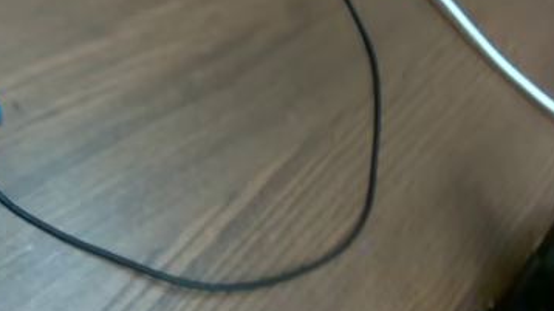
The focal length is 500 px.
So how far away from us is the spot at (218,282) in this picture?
34.9 centimetres
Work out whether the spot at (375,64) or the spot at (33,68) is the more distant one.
the spot at (375,64)
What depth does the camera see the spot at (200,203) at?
36.6 centimetres
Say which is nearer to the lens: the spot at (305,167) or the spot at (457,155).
the spot at (305,167)
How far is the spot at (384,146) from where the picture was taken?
45.8 centimetres
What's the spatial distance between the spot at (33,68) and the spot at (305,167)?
22.3 centimetres
